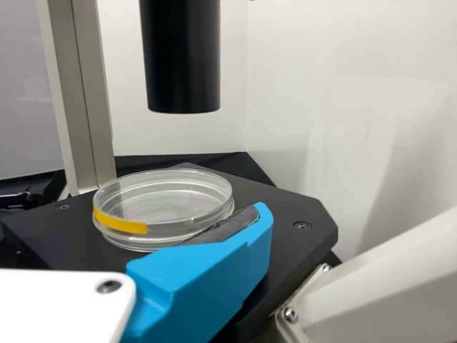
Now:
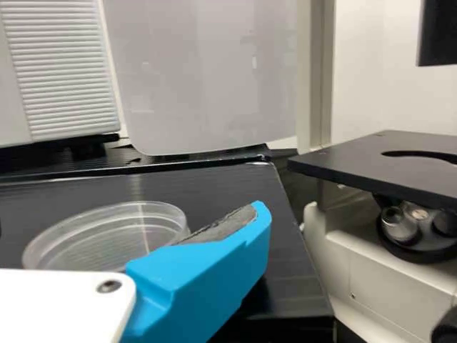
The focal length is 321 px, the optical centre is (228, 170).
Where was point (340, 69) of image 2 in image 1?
hidden
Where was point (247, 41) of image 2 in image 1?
out of view
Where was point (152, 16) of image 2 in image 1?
out of view
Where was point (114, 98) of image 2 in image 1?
out of view
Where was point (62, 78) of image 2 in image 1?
out of view
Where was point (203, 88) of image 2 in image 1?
out of view
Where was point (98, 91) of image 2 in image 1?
out of view
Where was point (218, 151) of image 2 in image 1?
out of view
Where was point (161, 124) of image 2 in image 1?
out of view
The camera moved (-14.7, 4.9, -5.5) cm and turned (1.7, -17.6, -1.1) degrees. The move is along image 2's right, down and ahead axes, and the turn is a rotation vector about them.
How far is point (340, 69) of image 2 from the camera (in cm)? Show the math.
In image 1: hidden, so can't triangulate
Depth ≈ 85.8 cm
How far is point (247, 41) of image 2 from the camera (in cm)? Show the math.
In image 1: out of view, so can't triangulate
Depth ≈ 42.2 cm
